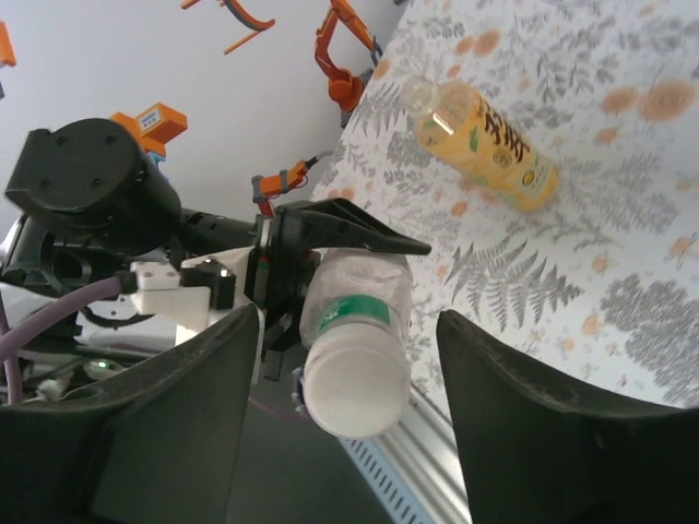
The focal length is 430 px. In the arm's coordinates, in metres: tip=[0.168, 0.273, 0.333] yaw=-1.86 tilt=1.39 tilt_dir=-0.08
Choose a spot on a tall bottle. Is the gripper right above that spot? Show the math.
Tall bottle: at (355, 316)
Where the gripper would land: (382, 325)
Offset right in the picture ≈ -0.019 m
Offset up in the picture ≈ 0.008 m
Picture right, in the arm's axes = (cos(yaw), sin(yaw)) = (cos(-1.86), sin(-1.86)) = (-0.285, -0.958)
Picture up, in the arm's axes = (-sin(yaw), cos(yaw)) = (0.958, -0.285)
Move = offset right · picture right + offset up · picture up = -0.019 · (-0.285, -0.958) + 0.008 · (0.958, -0.285) = (0.013, 0.016) m
Target = tip + move = (0.168, 0.273) + (0.013, 0.016) = (0.181, 0.289) m
Distance to move = √(0.013² + 0.016²) = 0.021 m
Lined up (within 0.02 m)? 0.021 ≥ 0.02, so no
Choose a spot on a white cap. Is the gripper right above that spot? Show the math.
White cap: at (357, 370)
Where the gripper would land: (382, 325)
Offset right in the picture ≈ -0.007 m
Offset up in the picture ≈ -0.017 m
Picture right, in the arm's axes = (cos(yaw), sin(yaw)) = (cos(-1.86), sin(-1.86)) = (-0.285, -0.958)
Picture up, in the arm's axes = (-sin(yaw), cos(yaw)) = (0.958, -0.285)
Move = offset right · picture right + offset up · picture up = -0.007 · (-0.285, -0.958) + (-0.017) · (0.958, -0.285) = (-0.014, 0.012) m
Target = tip + move = (0.168, 0.273) + (-0.014, 0.012) = (0.154, 0.285) m
Distance to move = √((-0.014)² + 0.012²) = 0.018 m
Lined up (within 0.02 m)? 0.018 < 0.02, so yes
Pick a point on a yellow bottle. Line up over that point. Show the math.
Yellow bottle: at (460, 128)
Where the gripper would land: (382, 325)
Offset right in the picture ≈ -0.033 m (as if seen from straight overhead; perspective puts the point's pixel right of the landing spot)
Offset up in the picture ≈ 0.195 m
Picture right, in the arm's axes = (cos(yaw), sin(yaw)) = (cos(-1.86), sin(-1.86)) = (-0.285, -0.958)
Picture up, in the arm's axes = (-sin(yaw), cos(yaw)) = (0.958, -0.285)
Move = offset right · picture right + offset up · picture up = -0.033 · (-0.285, -0.958) + 0.195 · (0.958, -0.285) = (0.196, -0.024) m
Target = tip + move = (0.168, 0.273) + (0.196, -0.024) = (0.364, 0.249) m
Distance to move = √(0.196² + (-0.024)²) = 0.197 m
Lined up before the move (within 0.02 m)? 0.197 ≥ 0.02, so no
